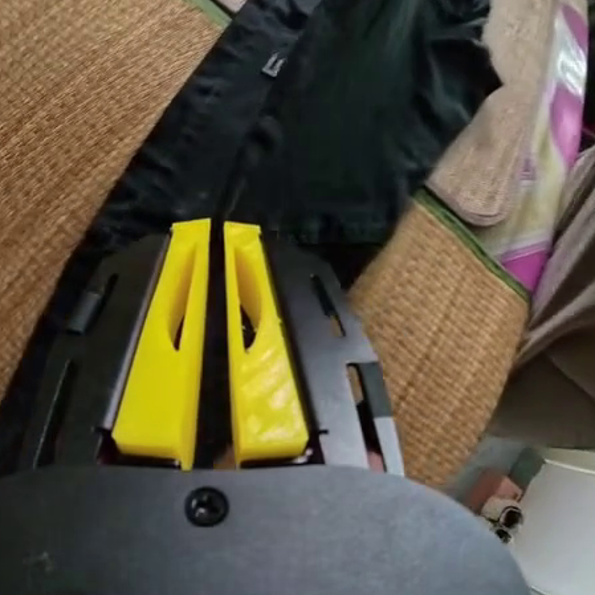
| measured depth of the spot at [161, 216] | 26.6 cm |
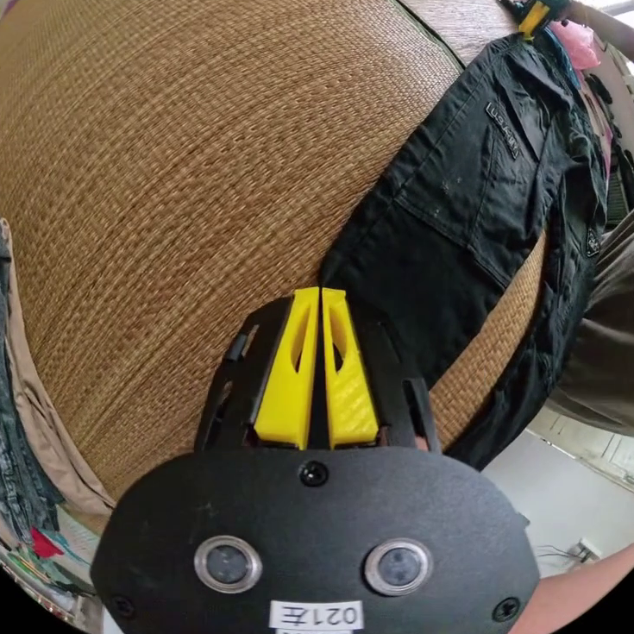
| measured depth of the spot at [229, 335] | 17.7 cm |
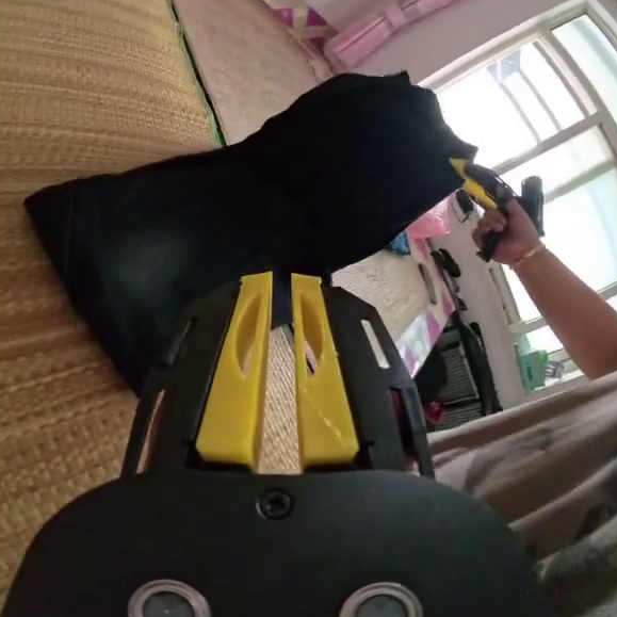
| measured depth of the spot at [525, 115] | 131.4 cm |
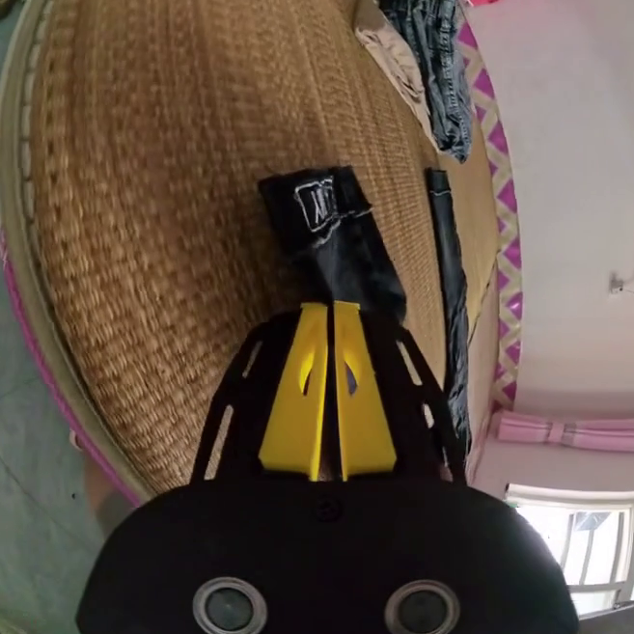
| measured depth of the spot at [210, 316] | 14.1 cm |
